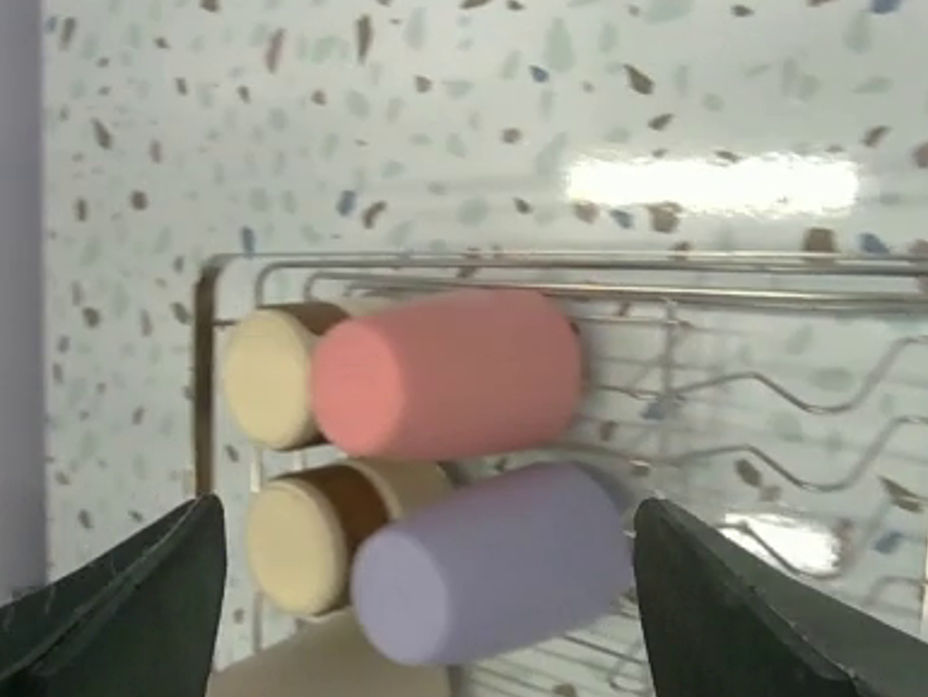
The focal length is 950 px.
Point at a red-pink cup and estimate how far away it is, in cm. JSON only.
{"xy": [451, 375], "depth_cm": 36.6}
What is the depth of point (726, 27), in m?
0.397
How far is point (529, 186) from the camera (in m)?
0.466
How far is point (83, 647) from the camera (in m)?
0.089
